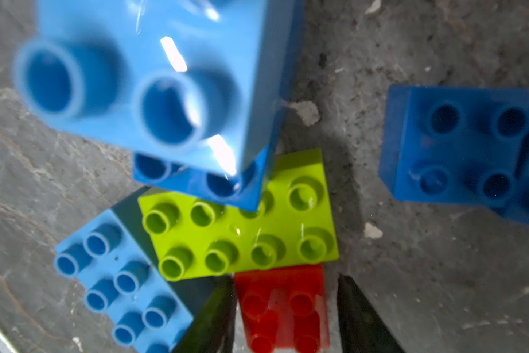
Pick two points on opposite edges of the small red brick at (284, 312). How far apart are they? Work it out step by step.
Physical size ≈ 2.9 cm
Edges: (242, 317), (326, 308)
Size in pixels = √((326 - 242)² + (317 - 308)²) = 84 px
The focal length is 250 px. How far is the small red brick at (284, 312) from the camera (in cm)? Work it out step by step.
Depth = focal length · physical size / size in pixels = 250 · 2.9 / 84 = 8.6 cm
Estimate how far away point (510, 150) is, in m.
0.067
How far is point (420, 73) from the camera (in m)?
0.083
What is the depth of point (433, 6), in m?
0.078
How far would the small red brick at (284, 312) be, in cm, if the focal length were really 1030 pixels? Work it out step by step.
Depth = focal length · physical size / size in pixels = 1030 · 2.9 / 84 = 35.6 cm
